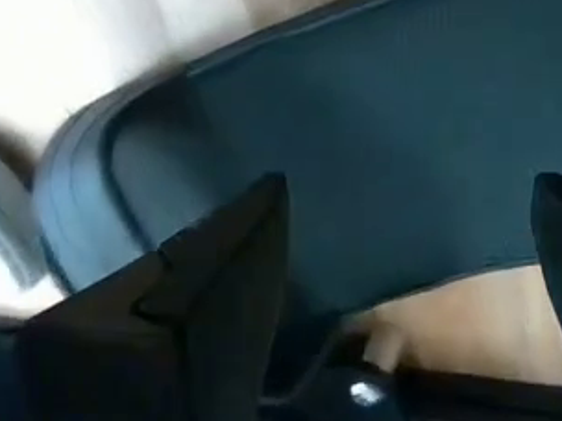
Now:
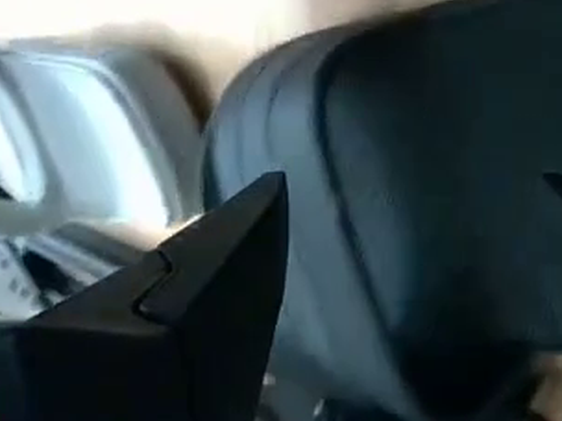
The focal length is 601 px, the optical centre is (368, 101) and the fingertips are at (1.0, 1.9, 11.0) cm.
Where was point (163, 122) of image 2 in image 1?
out of view
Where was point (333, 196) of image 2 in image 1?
[135, 239]
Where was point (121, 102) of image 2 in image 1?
out of view
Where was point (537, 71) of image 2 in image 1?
[284, 102]
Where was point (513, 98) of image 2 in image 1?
[273, 126]
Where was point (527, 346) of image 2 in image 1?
[338, 312]
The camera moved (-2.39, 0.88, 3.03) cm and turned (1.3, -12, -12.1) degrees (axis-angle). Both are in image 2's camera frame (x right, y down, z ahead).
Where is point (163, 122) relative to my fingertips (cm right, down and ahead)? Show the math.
Match in image 1: out of view, so can't triangulate
Estimated depth ~ 22.2 cm
Right of the camera = (x - centre x) * depth / focal length = (163 - 368) * 22.2 / 601 = -7.6 cm
Down from the camera = (y - centre y) * depth / focal length = (122 - 101) * 22.2 / 601 = 0.8 cm
From the fingertips = (right, down, depth) - fingertips = (-7.6, 0.8, 22.2) - (1.0, 1.9, 11.0) = (-8.6, -1.1, 11.2) cm
Would closing now pinch that exact spot? no
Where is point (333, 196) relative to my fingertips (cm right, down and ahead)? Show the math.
Match in image 1: (135, 239)
Lens distortion: small
Corrected for the turn = (135, 239) rotated by (-1.3, 12, 12.1) degrees = (246, 208)
Disparity in x = 246 - 333 = -87 px
Pixels from centre = 246 - 368 = -122 px
Depth = (focal length * move right - pixels from centre * move ahead) / disparity = (601 * (-2.39) - (-122) * 3.03) / (-87) = (-1436.39 - (-369.66)) / (-87) = -1066.73 / (-87) = 12.3 cm
Right of the camera = (x - centre x) * depth / focal length = (333 - 368) * 12.3 / 601 = -0.7 cm
Down from the camera = (y - centre y) * depth / focal length = (196 - 101) * 12.3 / 601 = 1.9 cm
From the fingertips = (right, down, depth) - fingertips = (-0.7, 1.9, 12.3) - (1.0, 1.9, 11.0) = (-1.7, 0.0, 1.3) cm
Would closing now pinch that exact spot? maybe
